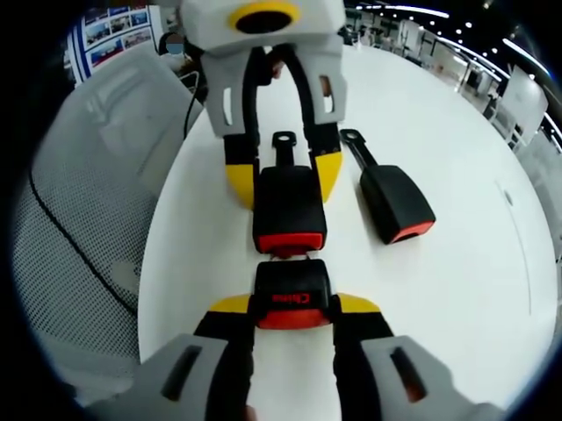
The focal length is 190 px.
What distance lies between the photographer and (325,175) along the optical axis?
0.135m

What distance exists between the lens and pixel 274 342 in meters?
0.107

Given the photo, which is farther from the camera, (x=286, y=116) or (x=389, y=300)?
(x=286, y=116)

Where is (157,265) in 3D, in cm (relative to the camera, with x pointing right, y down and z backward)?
(-11.7, 4.5, -13.5)

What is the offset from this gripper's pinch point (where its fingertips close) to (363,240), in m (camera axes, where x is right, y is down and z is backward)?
(0.058, -0.041, -0.018)

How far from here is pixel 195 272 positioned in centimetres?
13.3

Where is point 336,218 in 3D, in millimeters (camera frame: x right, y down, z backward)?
(42, 3, -154)

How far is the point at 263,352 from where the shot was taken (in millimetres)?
103

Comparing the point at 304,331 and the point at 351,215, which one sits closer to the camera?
the point at 304,331

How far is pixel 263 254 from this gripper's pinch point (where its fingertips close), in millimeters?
41

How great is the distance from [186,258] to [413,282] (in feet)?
0.630

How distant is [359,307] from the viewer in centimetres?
8.4

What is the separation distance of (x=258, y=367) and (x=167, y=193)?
0.190 metres

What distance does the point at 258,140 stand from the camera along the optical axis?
0.422ft

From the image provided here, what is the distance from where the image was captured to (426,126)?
24.1 cm

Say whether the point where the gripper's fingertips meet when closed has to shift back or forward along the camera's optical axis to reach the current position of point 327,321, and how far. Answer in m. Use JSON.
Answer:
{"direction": "back", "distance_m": 0.025}

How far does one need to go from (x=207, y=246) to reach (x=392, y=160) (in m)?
0.218

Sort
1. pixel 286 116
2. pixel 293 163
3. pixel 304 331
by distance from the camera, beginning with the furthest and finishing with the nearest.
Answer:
1. pixel 286 116
2. pixel 293 163
3. pixel 304 331

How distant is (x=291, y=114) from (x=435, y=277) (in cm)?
26.5

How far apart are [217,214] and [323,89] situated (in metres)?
0.133

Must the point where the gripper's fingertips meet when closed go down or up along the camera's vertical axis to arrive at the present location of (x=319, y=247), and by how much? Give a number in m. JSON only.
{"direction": "up", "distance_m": 0.039}

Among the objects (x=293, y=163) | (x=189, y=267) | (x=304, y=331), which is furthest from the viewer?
(x=293, y=163)

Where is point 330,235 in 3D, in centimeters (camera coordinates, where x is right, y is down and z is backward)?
(3.5, 1.6, -14.6)

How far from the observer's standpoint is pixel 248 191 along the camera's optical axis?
14.0 cm

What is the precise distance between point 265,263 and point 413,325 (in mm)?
129

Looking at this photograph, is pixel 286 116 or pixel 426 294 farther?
pixel 286 116

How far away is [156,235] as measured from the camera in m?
0.150
